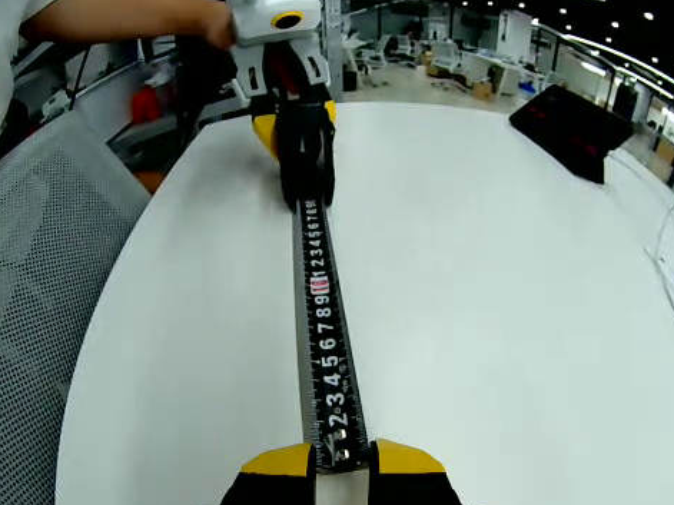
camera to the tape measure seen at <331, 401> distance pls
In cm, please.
It's roughly 13.1cm from the lens.
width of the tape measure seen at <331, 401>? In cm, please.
It's about 2.6cm across.
